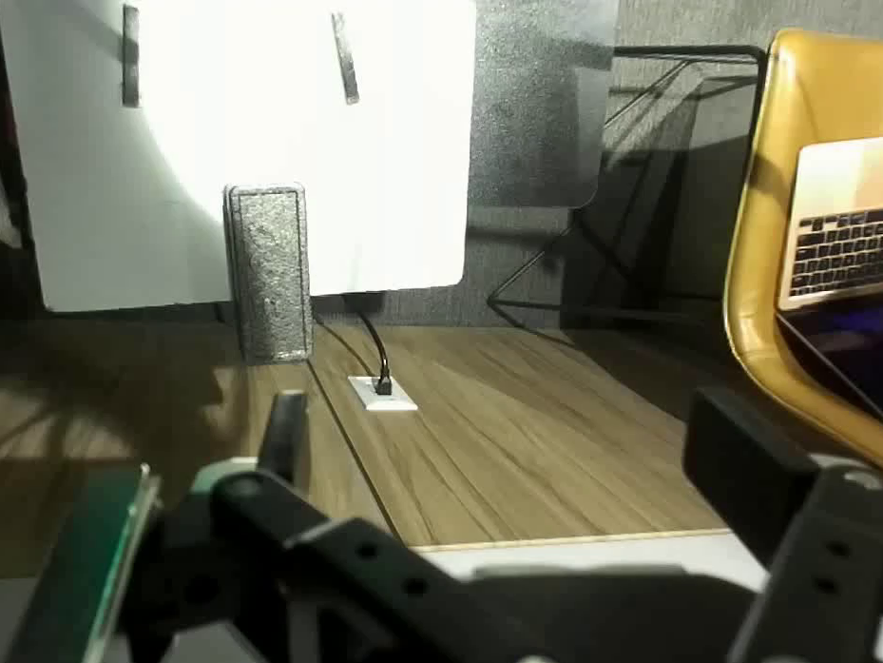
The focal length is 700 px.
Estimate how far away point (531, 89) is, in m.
0.562
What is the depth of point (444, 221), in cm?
50.6
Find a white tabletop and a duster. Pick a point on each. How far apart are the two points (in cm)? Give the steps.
White tabletop: pixel (387, 190), depth ≈ 49.0 cm
Duster: pixel (272, 275), depth ≈ 47.1 cm
Offset across the image ≈ 9.9 cm
Depth offset = 49.0 − 47.1 = 1.9 cm
Total distance = √(offset across the image² + depth offset²) = √(9.9² + 1.9²) = 10.1 cm
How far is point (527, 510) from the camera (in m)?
0.827
